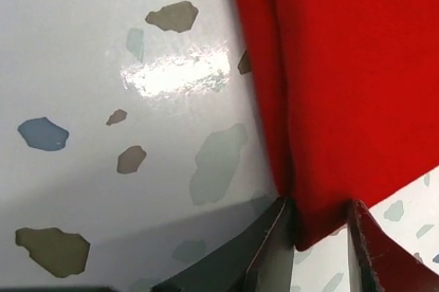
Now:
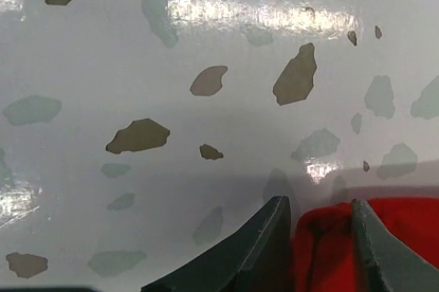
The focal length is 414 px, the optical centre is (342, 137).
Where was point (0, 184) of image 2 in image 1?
out of view
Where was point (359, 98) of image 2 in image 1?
out of view
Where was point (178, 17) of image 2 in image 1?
out of view
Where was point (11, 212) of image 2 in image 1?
out of view
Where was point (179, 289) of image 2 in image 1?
on the gripper
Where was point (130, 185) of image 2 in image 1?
out of view
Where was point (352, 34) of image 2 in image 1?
out of view
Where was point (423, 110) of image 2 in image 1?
out of view
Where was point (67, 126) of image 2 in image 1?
out of view
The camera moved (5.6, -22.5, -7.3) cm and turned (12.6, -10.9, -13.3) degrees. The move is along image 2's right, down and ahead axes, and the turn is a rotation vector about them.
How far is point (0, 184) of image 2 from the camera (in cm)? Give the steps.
In image 1: out of view, so can't triangulate
Depth by eye ≈ 12.1 cm
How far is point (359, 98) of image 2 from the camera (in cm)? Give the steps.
In image 1: out of view, so can't triangulate
Depth by eye ≈ 17.0 cm
